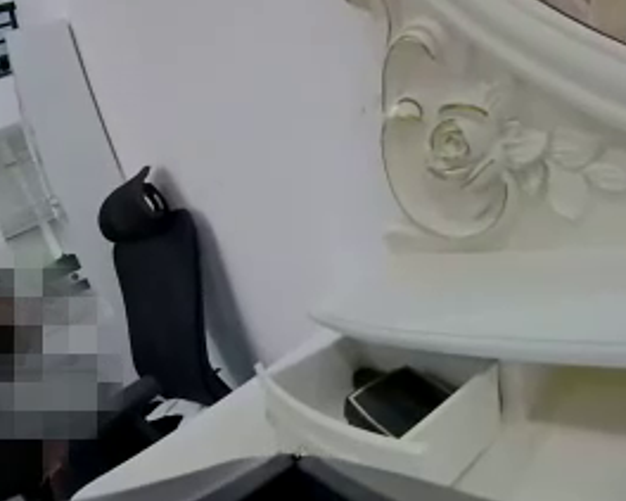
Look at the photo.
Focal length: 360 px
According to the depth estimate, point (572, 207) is 236 mm from the camera.
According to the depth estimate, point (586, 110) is 199 mm from the camera.
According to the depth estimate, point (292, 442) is 220 mm from the camera.
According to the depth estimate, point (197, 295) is 830 mm from the camera.
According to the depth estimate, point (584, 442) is 183 mm from the camera.
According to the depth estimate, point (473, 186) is 279 mm from the camera.
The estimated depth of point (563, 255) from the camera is 249 mm.
